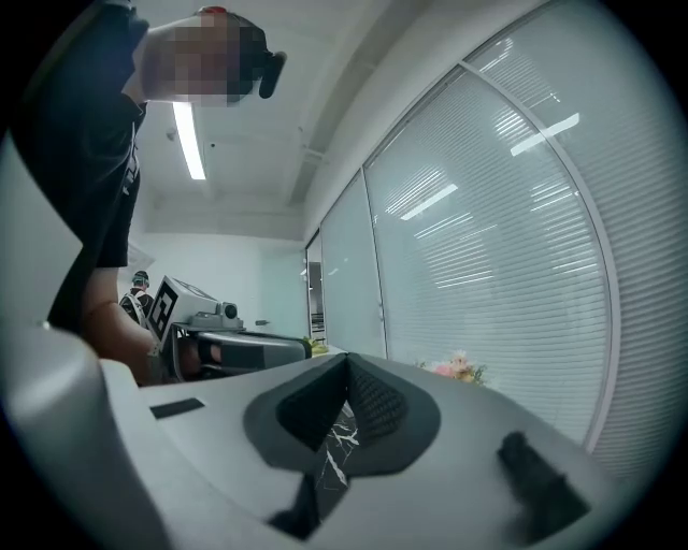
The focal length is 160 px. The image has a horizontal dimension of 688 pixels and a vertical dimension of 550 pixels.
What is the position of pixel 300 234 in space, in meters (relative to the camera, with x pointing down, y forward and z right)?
(-0.819, 3.281, -0.938)

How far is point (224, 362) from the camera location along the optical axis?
110 millimetres

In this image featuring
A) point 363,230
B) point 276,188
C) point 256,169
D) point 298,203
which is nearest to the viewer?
point 363,230

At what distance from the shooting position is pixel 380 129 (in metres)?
1.127

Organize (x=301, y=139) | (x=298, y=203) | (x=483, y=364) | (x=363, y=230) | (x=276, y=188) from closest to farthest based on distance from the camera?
(x=483, y=364), (x=363, y=230), (x=301, y=139), (x=276, y=188), (x=298, y=203)

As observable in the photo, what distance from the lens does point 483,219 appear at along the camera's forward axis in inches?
21.38

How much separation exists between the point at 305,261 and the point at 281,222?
3.200ft

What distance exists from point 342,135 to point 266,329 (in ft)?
10.469

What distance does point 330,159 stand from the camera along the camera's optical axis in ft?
6.935

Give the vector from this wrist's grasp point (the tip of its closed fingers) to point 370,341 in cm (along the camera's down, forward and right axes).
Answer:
(47.3, 109.9, 20.2)

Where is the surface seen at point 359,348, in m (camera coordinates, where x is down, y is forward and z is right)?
(0.656, 1.345, 0.125)

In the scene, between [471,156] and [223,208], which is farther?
[223,208]

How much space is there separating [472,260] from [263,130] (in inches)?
111.44

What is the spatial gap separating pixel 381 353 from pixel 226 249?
3.007 meters

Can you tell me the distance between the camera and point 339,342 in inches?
67.31

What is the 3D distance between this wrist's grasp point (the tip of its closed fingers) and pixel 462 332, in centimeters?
76.9

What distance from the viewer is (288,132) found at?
6.032ft

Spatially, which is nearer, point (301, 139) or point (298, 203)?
point (301, 139)

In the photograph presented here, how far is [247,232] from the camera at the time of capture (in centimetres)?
279.3

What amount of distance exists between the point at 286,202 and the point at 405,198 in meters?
3.068

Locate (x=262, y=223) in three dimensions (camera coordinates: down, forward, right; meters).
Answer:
(-0.996, 2.966, -1.645)

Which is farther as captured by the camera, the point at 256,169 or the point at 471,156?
the point at 256,169

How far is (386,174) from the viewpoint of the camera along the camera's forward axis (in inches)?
43.30

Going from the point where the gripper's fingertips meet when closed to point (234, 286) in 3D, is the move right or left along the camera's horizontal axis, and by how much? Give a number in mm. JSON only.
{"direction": "left", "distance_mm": 1903}

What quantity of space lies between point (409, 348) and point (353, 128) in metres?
2.277

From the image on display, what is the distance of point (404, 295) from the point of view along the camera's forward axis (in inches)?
37.00

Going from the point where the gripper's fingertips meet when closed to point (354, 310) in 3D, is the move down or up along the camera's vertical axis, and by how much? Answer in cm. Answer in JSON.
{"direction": "down", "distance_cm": 28.3}
